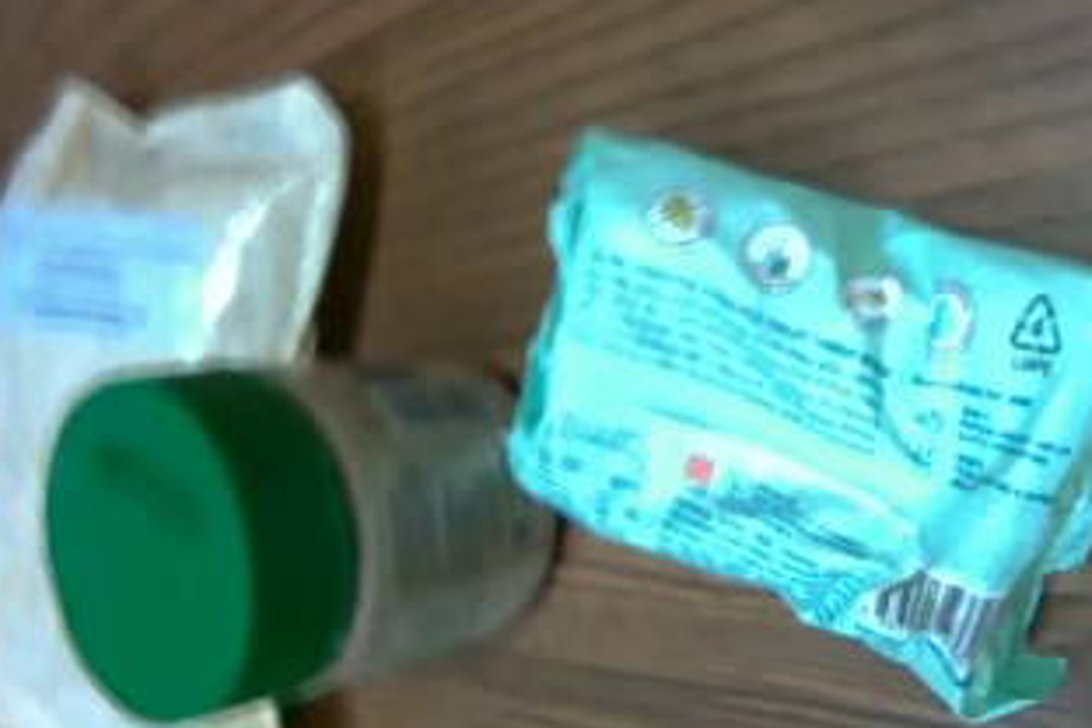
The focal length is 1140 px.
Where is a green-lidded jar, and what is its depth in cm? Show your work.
Pixel: (299, 537)
Endpoints: (279, 373), (319, 686)
Span in pixels = sqrt((319 - 279)**2 + (686 - 373)**2) = 316 px
Actual span ~ 5.8 cm
Distance from the camera = focal length * actual span / span in pixels = 1140 * 5.8 / 316 = 20.9 cm
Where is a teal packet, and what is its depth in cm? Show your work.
Pixel: (852, 393)
Endpoints: (798, 609), (904, 217)
Span in pixels = sqrt((904 - 798)**2 + (609 - 217)**2) = 406 px
Actual span ~ 7.1 cm
Distance from the camera = focal length * actual span / span in pixels = 1140 * 7.1 / 406 = 19.9 cm
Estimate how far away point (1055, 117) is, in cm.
19.3
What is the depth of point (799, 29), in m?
0.216
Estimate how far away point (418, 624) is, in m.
0.224
